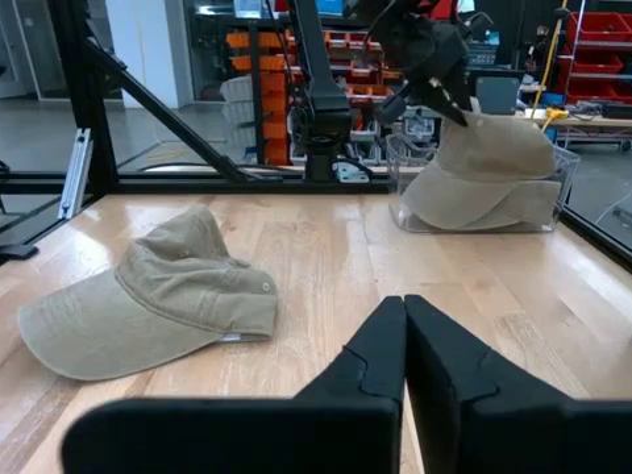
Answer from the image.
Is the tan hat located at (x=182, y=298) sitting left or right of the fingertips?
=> left
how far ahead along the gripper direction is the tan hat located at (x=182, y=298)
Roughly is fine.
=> roughly 8 in
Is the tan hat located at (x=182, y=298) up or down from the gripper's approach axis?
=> down
